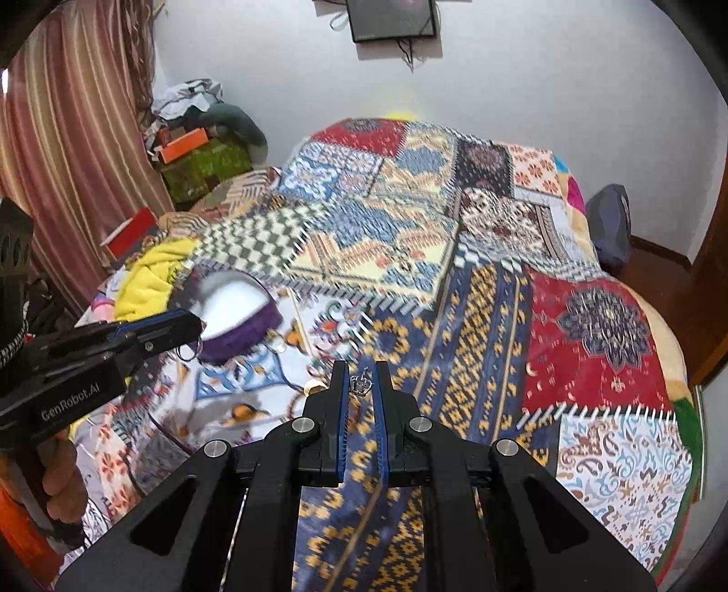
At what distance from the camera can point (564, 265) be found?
335 mm

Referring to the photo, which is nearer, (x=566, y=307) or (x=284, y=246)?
(x=566, y=307)

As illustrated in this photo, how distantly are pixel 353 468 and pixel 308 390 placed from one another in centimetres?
7.7

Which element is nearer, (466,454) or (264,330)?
(466,454)

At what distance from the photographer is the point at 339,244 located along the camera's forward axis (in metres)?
0.317

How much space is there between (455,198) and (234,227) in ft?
1.437

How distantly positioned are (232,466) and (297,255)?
0.290 meters

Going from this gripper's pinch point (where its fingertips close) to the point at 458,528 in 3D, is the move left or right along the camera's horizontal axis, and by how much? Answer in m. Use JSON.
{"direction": "right", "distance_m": 0.021}

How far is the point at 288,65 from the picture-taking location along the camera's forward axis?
1110 millimetres

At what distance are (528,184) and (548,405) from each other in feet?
1.853

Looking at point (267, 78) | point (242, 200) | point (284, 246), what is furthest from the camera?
point (267, 78)

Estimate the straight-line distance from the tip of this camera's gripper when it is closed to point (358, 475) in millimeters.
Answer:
93

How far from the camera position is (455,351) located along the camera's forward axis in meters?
0.231

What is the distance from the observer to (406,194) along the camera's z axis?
544mm

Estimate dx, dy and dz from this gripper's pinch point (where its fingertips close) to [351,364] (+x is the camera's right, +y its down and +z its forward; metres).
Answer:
(-0.004, 0.018, 0.110)

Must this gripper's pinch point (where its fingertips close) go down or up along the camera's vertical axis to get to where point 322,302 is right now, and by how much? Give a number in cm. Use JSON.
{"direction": "up", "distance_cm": 3.5}

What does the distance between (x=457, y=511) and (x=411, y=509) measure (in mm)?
140

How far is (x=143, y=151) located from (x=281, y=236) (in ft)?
5.810

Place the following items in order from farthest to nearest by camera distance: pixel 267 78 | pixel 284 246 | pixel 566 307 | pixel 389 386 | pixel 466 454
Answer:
pixel 267 78 > pixel 284 246 > pixel 566 307 > pixel 389 386 > pixel 466 454

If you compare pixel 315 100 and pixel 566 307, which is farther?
pixel 315 100

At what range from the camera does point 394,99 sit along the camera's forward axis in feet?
3.746

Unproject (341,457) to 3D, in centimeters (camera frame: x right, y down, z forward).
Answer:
(-0.4, 4.4, 7.1)

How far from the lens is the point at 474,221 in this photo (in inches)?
18.89

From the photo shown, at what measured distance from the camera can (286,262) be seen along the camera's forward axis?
329 millimetres

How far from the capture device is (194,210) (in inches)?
40.88

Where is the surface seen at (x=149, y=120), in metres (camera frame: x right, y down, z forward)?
(-1.489, -1.308, 1.300)

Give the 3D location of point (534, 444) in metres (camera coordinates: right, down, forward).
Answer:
(0.118, 0.094, 0.138)
